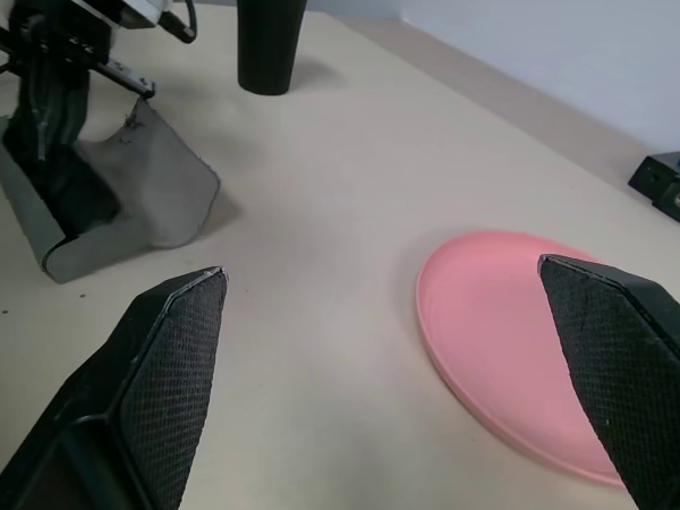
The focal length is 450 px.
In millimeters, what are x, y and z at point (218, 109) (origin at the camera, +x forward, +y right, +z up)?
(482, -132, 158)

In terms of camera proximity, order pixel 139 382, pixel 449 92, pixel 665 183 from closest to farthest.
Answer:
pixel 139 382, pixel 665 183, pixel 449 92

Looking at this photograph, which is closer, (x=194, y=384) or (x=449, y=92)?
(x=194, y=384)

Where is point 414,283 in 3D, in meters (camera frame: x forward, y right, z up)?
(0.330, 0.055, -0.021)

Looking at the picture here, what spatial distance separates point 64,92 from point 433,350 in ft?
0.923

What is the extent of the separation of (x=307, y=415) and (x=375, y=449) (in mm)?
40

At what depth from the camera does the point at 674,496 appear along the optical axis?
2.46 inches

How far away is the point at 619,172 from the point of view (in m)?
0.553

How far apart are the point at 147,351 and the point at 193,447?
24mm

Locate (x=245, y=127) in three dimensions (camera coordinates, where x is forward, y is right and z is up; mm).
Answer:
(462, -98, 132)

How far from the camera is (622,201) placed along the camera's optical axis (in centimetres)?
49.4

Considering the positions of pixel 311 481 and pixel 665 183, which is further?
pixel 665 183

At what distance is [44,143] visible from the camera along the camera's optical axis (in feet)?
0.927

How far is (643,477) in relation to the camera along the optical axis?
0.068 metres

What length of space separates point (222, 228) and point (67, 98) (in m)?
0.131

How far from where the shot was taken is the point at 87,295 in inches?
10.84

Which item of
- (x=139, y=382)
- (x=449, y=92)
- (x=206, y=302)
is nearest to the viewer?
(x=139, y=382)

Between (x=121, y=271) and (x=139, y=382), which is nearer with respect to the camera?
(x=139, y=382)

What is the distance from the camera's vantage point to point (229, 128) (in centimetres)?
45.6

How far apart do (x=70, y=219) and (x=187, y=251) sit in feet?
0.247

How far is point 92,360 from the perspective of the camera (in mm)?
64

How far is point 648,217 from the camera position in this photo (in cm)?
47.7

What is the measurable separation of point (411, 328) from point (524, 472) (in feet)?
0.342
